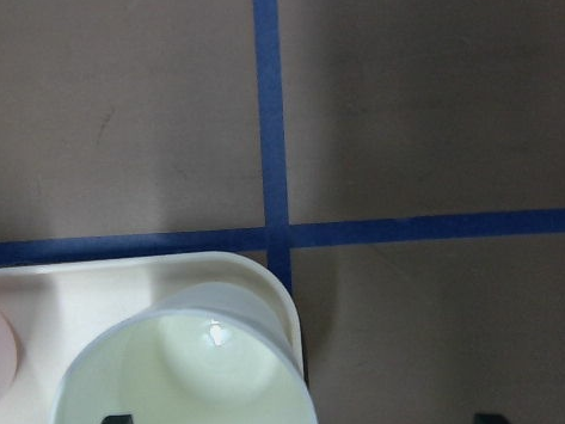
Q: Tell me the distance from the viewpoint to the point at 477,116. No need to be exact.
A: About 23 cm
Q: Work out how far the point at 386,121 is from the camera's viewpoint. No need to be exact.
A: About 23 cm
Q: dist the point at 312,183 to the point at 28,186? No need to be exact.
A: About 12 cm
Q: The point at 312,183 — depth? No need to be exact.
A: About 23 cm
Q: What is the distance between the camera and the point at 28,186? No need to be exact.
A: About 23 cm
Q: I'd like the distance from the camera to the point at 336,251. No need to be exact.
A: About 23 cm
Q: How distant is the point at 179,186 from the point at 278,169? No need to be exact.
A: About 4 cm
Q: What is the distance between the camera and the point at 179,186? No need to be exact.
A: About 23 cm
